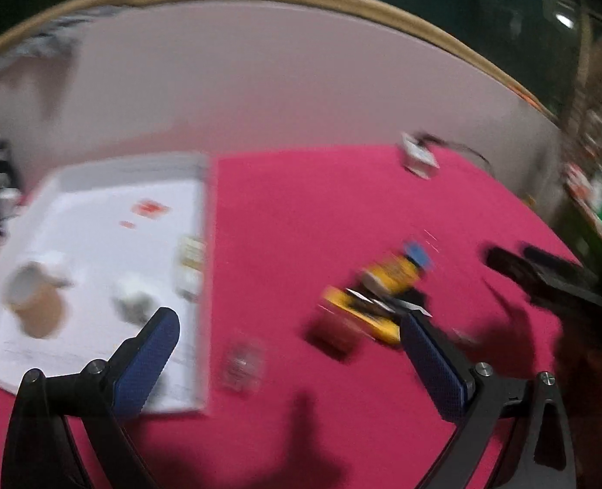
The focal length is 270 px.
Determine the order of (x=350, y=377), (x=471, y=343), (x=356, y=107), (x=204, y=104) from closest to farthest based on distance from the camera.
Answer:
(x=350, y=377) → (x=471, y=343) → (x=204, y=104) → (x=356, y=107)

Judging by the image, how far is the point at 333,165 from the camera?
1.352 feet

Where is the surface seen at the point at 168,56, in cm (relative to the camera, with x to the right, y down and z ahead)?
(-17.3, -24.9, 25.6)

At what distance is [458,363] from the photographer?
0.071 m

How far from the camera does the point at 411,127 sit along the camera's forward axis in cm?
51.0

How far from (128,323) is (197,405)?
0.106 m

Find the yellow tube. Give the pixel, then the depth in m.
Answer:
[384,290], 0.193 m

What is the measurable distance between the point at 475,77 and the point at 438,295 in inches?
24.33

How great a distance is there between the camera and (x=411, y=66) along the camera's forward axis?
1.331 feet

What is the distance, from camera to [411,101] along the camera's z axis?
0.465 m

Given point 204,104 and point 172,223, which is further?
point 204,104

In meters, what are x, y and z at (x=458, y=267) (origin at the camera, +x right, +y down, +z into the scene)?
(0.189, 0.028, 0.280)

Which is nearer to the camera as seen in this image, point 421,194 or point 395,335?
point 395,335

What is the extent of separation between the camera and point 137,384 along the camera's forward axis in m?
0.068

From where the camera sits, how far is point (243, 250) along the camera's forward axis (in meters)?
0.260

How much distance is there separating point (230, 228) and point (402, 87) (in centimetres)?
43.0

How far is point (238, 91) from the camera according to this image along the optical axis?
1.095 ft

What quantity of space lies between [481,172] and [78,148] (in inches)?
31.30
